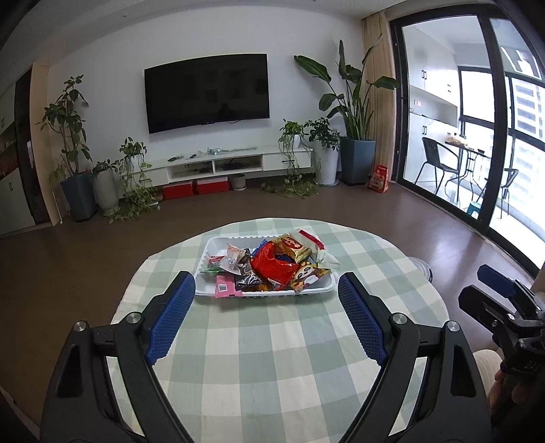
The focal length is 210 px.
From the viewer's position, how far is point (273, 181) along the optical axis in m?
2.448

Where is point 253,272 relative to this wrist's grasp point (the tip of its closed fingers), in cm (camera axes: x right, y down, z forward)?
(-2.7, 7.8, 30.8)

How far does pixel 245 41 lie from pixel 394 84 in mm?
1626

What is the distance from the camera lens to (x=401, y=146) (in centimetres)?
229.8

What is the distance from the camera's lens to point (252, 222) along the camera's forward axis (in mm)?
716

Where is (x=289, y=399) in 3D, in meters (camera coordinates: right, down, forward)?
(0.035, 0.268, 0.226)

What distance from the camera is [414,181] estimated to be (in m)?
2.391

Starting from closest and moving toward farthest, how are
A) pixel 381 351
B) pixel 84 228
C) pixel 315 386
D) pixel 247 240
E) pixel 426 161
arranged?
pixel 381 351 < pixel 315 386 < pixel 247 240 < pixel 84 228 < pixel 426 161

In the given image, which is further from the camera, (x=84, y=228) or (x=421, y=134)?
(x=421, y=134)

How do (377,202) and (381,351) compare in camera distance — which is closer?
(381,351)

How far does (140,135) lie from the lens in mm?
1979

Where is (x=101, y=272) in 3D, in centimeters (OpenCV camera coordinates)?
(-120.2, 38.7, 115.9)

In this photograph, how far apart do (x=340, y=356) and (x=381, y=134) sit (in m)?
2.689

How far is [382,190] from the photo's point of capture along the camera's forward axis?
2154mm

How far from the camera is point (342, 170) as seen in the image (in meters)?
2.404

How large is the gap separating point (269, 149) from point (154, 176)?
125.7cm

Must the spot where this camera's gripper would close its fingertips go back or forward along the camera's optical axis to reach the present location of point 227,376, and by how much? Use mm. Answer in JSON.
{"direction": "forward", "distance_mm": 135}

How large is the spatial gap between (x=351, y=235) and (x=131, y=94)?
2577mm

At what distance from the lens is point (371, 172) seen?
2.362 metres

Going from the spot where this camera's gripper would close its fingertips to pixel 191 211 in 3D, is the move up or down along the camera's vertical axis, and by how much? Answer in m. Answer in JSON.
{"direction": "up", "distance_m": 0.106}

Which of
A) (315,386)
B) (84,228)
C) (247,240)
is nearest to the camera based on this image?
(315,386)

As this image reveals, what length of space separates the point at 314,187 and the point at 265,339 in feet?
6.578

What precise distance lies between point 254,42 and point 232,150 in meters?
1.341

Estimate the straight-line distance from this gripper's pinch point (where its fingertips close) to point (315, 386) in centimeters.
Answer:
26.1

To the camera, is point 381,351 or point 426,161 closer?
point 381,351

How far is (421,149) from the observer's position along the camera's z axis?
226.9 centimetres

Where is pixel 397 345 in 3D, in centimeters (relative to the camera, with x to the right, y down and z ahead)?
(4.9, 4.7, 5.7)
